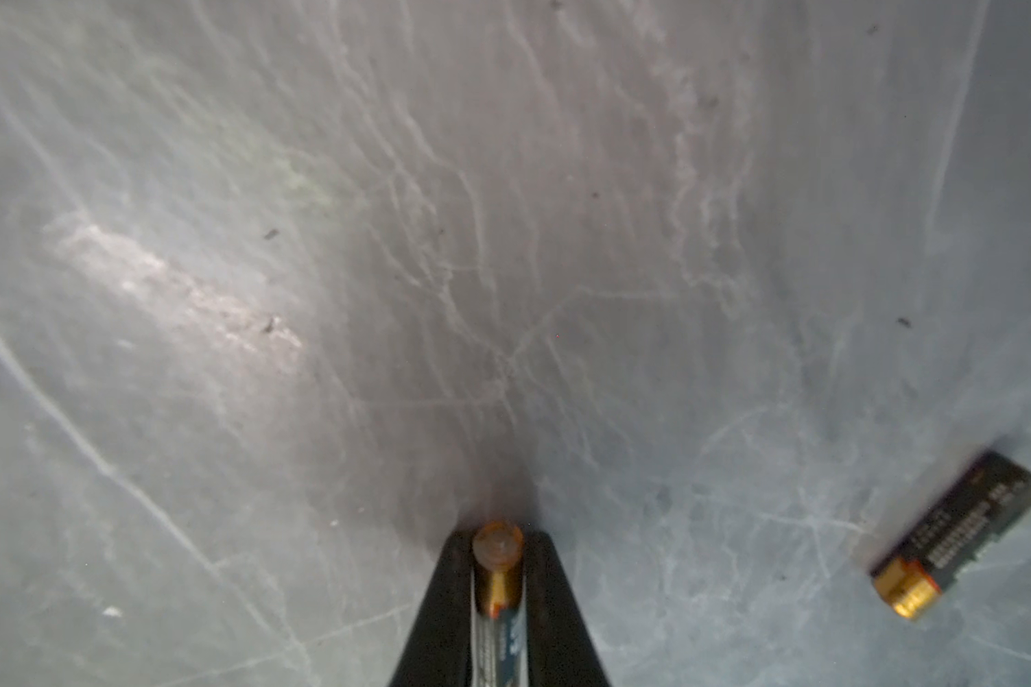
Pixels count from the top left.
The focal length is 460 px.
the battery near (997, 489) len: 4.3 centimetres
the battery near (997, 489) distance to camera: 10.4 centimetres
